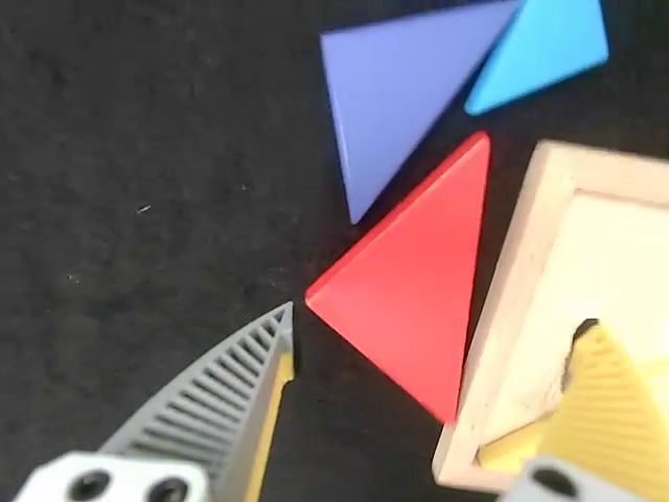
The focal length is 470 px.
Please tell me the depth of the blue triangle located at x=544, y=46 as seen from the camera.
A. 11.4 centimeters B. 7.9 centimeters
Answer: A
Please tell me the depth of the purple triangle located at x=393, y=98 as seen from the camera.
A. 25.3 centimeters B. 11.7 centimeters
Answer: B
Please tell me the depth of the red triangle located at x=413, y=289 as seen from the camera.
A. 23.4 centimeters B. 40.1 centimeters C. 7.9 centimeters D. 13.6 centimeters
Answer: D
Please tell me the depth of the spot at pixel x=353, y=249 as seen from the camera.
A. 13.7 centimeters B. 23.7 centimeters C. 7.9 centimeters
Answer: A
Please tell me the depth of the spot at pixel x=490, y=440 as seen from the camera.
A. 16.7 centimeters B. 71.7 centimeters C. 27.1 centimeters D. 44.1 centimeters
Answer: A
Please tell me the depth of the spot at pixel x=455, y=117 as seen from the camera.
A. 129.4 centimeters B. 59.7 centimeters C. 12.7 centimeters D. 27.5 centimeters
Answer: C
